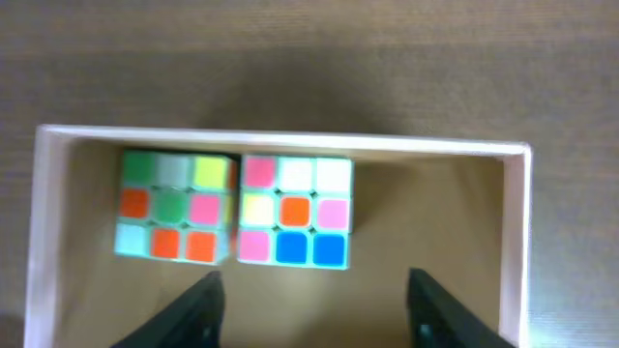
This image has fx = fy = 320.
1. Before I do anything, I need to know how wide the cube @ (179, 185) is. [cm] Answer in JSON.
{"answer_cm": 5.9}
